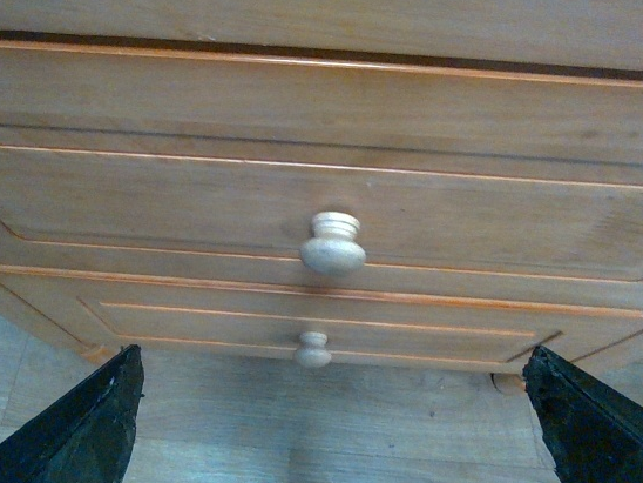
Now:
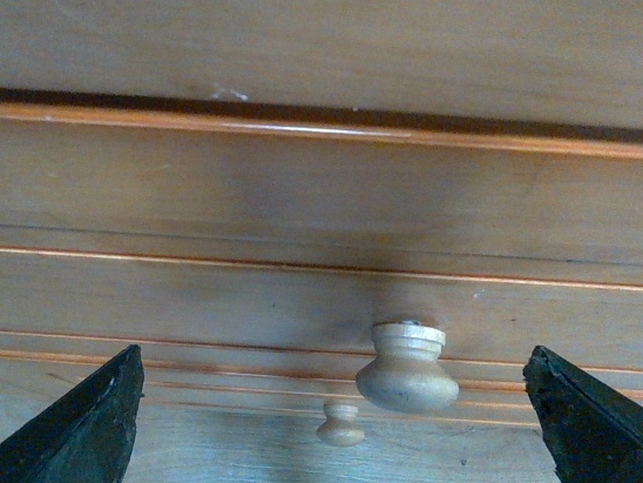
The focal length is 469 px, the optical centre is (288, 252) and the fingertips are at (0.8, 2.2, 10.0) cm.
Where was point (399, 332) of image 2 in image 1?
[326, 217]
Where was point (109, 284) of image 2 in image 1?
[137, 182]
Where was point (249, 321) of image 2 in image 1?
[229, 214]
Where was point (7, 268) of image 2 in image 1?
[73, 168]
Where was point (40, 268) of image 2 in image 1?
[95, 167]
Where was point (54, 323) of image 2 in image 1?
[94, 228]
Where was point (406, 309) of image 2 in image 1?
[331, 200]
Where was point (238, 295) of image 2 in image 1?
[220, 186]
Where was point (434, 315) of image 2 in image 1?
[350, 206]
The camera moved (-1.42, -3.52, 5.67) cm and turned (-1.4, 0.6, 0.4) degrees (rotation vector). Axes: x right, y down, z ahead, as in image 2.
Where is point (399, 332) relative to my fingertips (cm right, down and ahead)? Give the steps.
Same point in image 1: (326, 217)
Lens distortion: small
Without the rotation = (326, 217) rotated by (1.4, -0.6, -0.4) degrees = (321, 205)
Parallax in y = 205 − 332 = -127 px
Pixels from centre = 205 − 252 = -47 px
Depth = (focal length × move down − pixels from centre × move ahead) / parallax = (469 × (-3.52) − (-47) × 5.67) / (-127) = (-1650.88 − (-266.49)) / (-127) = -1384.39 / (-127) = 10.9 cm
Right of the camera = (x − centre x) × depth / focal length = (399 − 288) × 10.9 / 469 = 2.6 cm
Down from the camera = (y − centre y) × depth / focal length = (332 − 252) × 10.9 / 469 = 1.9 cm
Offset = (right, down, depth) − fingertips = (2.6, 1.9, 10.9) − (0.8, 2.2, 10.0) = (1.8, -0.3, 0.9) cm
Between the fingers? maybe
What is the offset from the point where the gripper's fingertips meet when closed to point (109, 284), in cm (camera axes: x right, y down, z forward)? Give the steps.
Same point in image 1: (137, 182)
Lens distortion: small
Without the rotation = (137, 182) rotated by (1.4, -0.6, -0.4) degrees = (130, 171)
Parallax in y = 171 − 284 = -113 px
Pixels from centre = 171 − 252 = -81 px
Depth = (focal length × move down − pixels from centre × move ahead) / parallax = (469 × (-3.52) − (-81) × 5.67) / (-113) = (-1650.88 − (-459.27)) / (-113) = -1191.61 / (-113) = 10.5 cm
Right of the camera = (x − centre x) × depth / focal length = (109 − 288) × 10.5 / 469 = -4.0 cm
Down from the camera = (y − centre y) × depth / focal length = (284 − 252) × 10.5 / 469 = 0.7 cm
Offset = (right, down, depth) − fingertips = (-4.0, 0.7, 10.5) − (0.8, 2.2, 10.0) = (-4.8, -1.5, 0.5) cm
Between the fingers? maybe
